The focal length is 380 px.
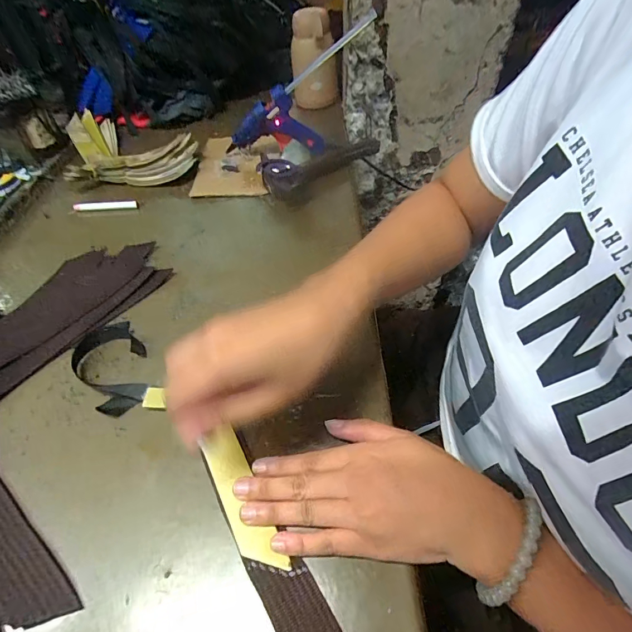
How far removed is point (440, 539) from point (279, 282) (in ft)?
1.064

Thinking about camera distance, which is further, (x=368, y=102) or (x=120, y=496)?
(x=368, y=102)

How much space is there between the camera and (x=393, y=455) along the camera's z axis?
0.252 m

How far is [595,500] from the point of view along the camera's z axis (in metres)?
0.176

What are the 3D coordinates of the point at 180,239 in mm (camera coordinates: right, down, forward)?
(-169, -95, 478)

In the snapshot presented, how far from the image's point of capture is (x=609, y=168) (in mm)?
183

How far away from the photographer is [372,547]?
0.757 ft

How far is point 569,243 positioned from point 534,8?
0.463 metres

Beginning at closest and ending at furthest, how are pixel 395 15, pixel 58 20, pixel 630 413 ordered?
pixel 630 413 < pixel 395 15 < pixel 58 20

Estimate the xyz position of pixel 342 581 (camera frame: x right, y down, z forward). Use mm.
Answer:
(16, 164, 236)

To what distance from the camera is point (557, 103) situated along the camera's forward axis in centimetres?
23.0

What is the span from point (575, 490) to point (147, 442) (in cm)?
28.5

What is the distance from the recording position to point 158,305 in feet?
1.320

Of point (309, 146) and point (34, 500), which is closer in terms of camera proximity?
point (34, 500)

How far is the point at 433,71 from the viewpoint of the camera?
52.0 cm

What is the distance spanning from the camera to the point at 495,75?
1.746 feet

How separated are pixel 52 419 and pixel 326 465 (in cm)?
23.6

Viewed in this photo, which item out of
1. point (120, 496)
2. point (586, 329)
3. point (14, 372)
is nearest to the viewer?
point (586, 329)

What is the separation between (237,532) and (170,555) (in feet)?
0.147

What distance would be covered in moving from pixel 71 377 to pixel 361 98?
556 millimetres

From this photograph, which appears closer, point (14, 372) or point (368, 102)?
point (14, 372)

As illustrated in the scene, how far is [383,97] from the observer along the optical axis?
55.8cm

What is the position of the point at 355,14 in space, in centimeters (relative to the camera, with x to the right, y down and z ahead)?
(5.1, -38.3, 48.6)
